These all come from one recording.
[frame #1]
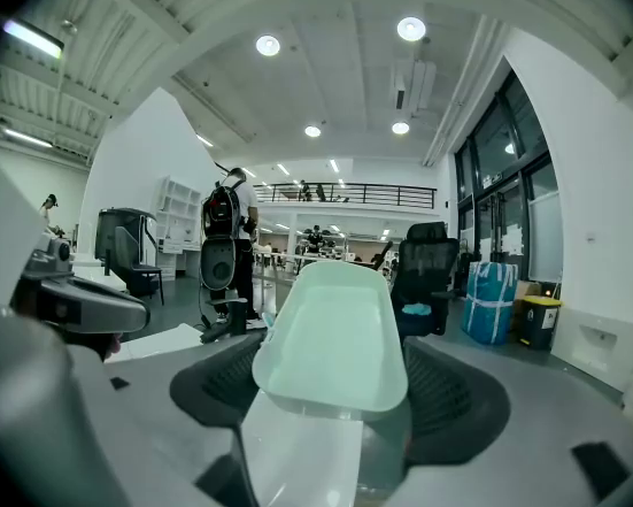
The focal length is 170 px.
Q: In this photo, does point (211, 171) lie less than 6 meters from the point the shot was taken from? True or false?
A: true
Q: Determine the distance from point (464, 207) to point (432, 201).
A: ~1.48 meters
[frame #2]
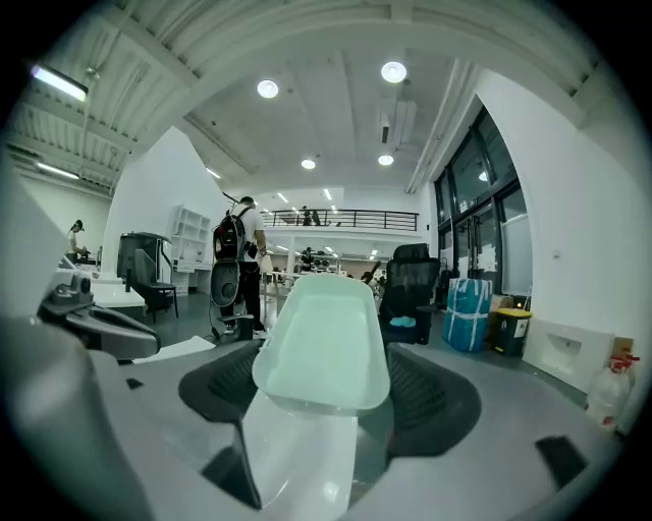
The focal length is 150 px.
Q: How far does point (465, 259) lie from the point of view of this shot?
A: ~2.81 meters
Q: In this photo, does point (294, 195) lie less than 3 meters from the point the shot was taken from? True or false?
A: false
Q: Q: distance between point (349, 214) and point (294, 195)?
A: ~2.67 meters
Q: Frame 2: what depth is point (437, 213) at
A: ~4.13 meters
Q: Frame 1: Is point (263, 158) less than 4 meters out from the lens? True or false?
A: false
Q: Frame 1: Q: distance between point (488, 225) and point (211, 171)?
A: ~6.23 meters
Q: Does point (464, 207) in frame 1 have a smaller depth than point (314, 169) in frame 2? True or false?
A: true
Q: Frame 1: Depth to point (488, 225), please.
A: ~2.52 meters
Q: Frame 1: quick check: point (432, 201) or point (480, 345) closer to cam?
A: point (480, 345)
